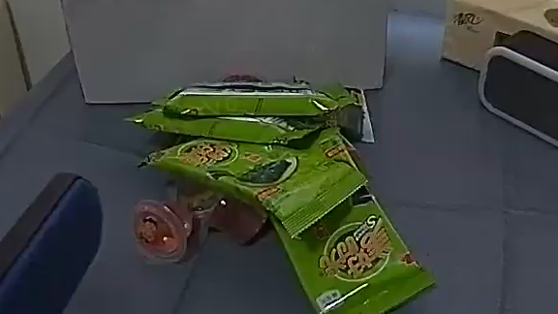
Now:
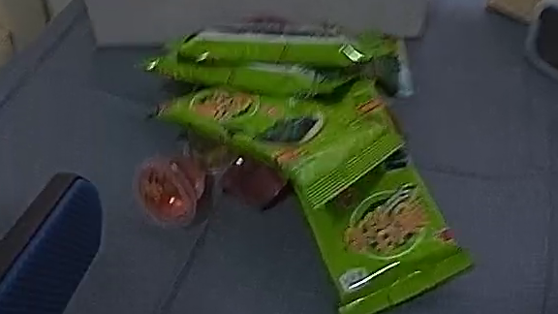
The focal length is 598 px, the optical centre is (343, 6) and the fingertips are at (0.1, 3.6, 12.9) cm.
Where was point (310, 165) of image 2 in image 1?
[287, 200]
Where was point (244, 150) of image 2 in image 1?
[228, 192]
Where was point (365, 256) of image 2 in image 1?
[338, 279]
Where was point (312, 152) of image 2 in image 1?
[288, 190]
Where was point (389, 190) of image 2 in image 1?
[357, 222]
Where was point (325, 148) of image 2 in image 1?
[299, 186]
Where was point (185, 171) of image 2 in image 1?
[175, 212]
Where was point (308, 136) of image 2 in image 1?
[284, 176]
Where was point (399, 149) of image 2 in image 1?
[364, 186]
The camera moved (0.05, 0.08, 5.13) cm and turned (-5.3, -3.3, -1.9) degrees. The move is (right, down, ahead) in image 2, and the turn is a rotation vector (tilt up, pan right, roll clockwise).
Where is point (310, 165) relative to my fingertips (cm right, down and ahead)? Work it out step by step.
In image 1: (287, 200)
Lens distortion: too large to triangulate
Depth by eye ≈ 30.2 cm
Right of the camera ≈ -1.7 cm
Down from the camera ≈ 8.3 cm
Offset = (right, down, depth) − fingertips = (-1.7, 8.3, 30.2) − (0.1, 3.6, 12.9) = (-1.8, 4.7, 17.3) cm
If I closed now, would that point be between the fingertips? no
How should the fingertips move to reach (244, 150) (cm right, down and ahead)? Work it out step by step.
In image 1: (228, 192)
Lens distortion: too large to triangulate
Depth by eye ≈ 32.1 cm
Right of the camera ≈ -5.5 cm
Down from the camera ≈ 8.0 cm
Offset = (right, down, depth) − fingertips = (-5.5, 8.0, 32.1) − (0.1, 3.6, 12.9) = (-5.6, 4.4, 19.2) cm
If I closed now, would that point be between the fingertips? no
